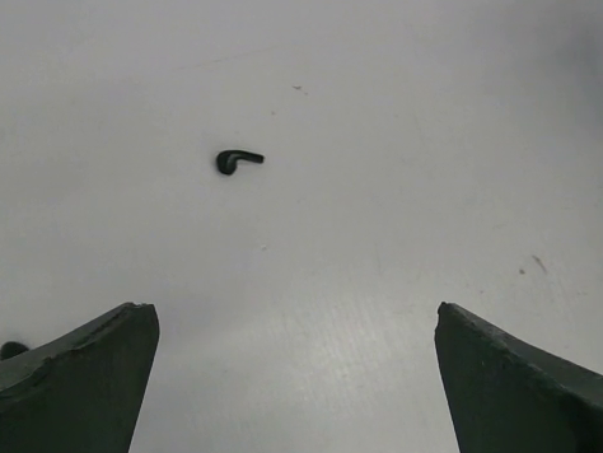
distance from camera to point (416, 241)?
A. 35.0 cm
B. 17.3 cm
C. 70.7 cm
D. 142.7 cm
A
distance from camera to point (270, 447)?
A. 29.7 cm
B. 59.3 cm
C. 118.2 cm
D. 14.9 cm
A
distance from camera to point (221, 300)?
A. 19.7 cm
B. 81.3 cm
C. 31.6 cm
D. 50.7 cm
C
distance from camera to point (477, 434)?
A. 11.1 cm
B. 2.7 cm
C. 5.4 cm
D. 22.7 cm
A
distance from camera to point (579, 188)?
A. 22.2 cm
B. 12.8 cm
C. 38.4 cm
C
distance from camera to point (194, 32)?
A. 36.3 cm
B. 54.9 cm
A
